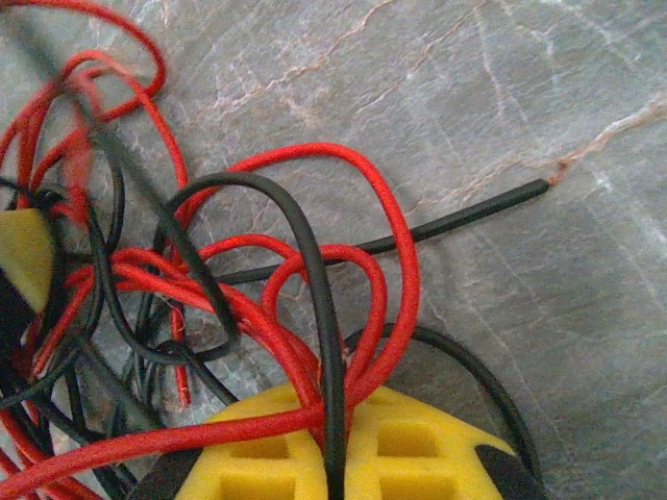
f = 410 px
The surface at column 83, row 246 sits 15 centimetres from the camera.
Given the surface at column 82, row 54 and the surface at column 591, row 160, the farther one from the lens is the surface at column 82, row 54.
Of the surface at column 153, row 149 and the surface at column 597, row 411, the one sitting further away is the surface at column 153, row 149.
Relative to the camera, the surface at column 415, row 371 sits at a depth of 10 centimetres.
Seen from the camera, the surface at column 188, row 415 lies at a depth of 12 centimetres.
